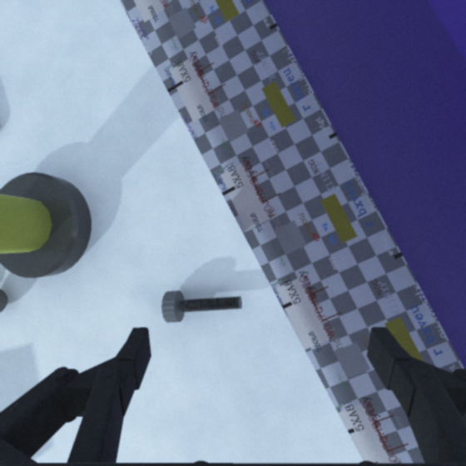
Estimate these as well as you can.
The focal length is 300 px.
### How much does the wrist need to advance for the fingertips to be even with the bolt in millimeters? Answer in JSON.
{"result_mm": 98}

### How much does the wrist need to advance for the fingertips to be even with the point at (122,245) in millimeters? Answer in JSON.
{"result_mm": 138}

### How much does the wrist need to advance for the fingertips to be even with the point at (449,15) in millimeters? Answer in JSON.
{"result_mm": 271}

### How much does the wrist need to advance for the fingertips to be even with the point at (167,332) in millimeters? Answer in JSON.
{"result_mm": 107}

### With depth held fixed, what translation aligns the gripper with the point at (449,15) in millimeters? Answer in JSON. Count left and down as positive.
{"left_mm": -215, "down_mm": -197}

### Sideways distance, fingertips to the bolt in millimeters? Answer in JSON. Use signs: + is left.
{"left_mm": 52}

